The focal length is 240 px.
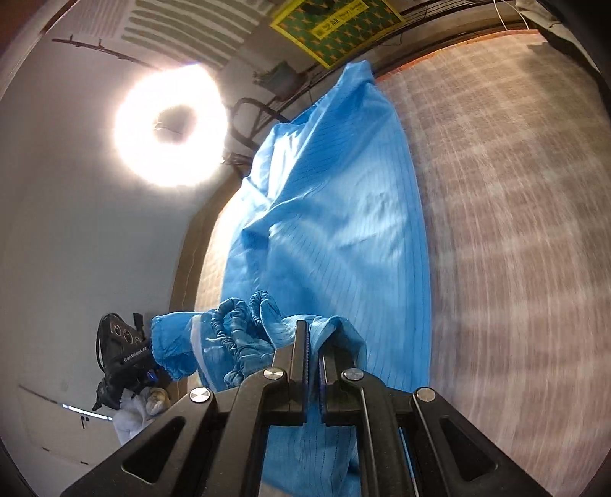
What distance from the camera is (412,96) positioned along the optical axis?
181mm

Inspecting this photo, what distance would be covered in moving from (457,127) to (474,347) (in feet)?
0.52

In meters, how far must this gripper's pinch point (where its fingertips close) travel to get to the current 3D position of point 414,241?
0.09

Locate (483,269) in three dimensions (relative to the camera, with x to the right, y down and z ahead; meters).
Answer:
(0.101, 0.004, 0.108)

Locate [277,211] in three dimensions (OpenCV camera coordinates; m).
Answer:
(-0.031, -0.054, 0.243)

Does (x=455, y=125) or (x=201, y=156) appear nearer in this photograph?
(x=455, y=125)

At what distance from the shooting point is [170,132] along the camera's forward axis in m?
0.47

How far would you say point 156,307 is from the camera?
2084 millimetres

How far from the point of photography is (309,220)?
0.730 feet

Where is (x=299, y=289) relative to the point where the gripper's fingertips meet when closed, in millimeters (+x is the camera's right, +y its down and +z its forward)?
(-7, -14, 70)

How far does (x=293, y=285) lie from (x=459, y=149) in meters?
0.18

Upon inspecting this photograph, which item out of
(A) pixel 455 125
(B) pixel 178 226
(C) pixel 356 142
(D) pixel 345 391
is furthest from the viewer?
(B) pixel 178 226

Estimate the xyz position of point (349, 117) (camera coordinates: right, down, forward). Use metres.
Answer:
(0.046, -0.155, 0.216)

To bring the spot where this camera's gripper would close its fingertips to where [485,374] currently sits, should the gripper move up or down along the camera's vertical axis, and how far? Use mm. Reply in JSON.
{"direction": "down", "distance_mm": 23}

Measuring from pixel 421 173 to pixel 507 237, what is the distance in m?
0.08

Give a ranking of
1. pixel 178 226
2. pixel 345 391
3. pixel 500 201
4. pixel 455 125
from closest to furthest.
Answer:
pixel 345 391, pixel 500 201, pixel 455 125, pixel 178 226

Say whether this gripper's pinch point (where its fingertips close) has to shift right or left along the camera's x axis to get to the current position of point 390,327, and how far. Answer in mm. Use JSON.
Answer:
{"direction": "right", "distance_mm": 50}

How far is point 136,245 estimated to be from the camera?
1918mm

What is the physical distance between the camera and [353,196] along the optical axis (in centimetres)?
19.7

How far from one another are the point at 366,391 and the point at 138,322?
7.788 feet

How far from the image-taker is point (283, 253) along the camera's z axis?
220mm

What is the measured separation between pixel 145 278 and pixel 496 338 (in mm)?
2588

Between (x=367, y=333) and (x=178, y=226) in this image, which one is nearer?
(x=367, y=333)

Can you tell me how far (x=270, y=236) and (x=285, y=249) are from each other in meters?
0.04

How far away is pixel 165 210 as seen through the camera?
2107 millimetres

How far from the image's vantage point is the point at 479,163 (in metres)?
0.12
